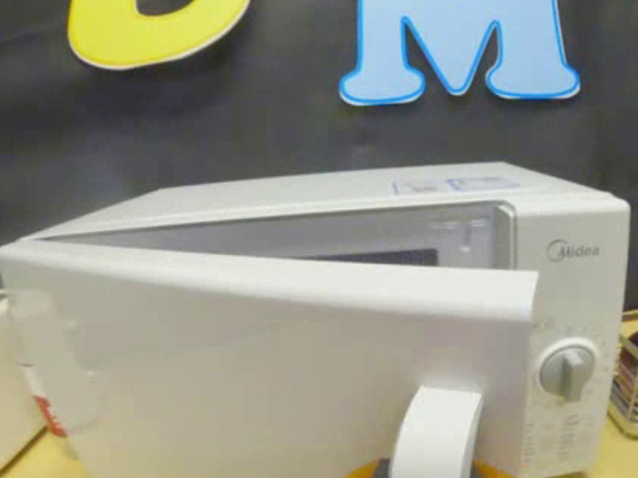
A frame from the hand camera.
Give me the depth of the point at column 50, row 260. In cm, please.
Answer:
About 21.6 cm.
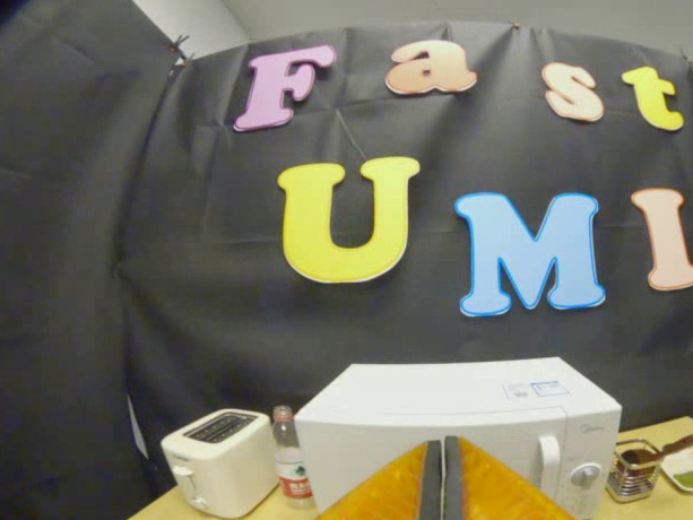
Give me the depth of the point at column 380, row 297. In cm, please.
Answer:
About 81.6 cm.
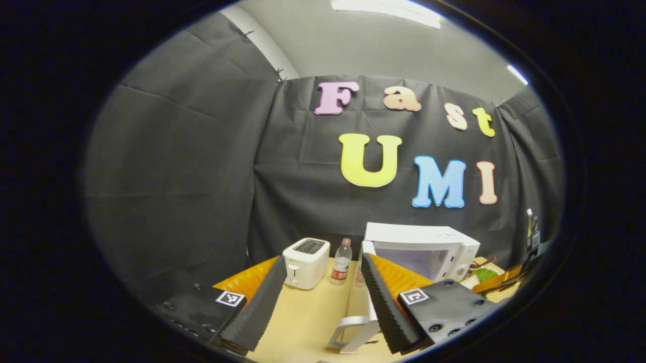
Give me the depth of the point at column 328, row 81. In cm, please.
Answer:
About 101.3 cm.
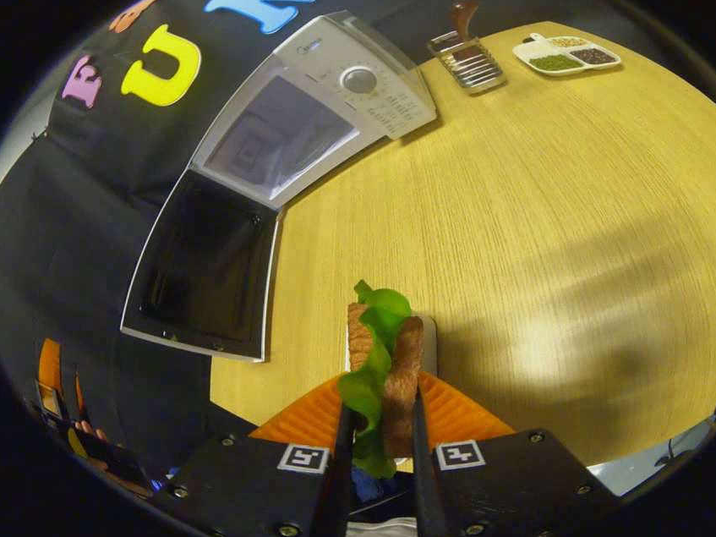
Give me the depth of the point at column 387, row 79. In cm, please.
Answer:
About 25.5 cm.
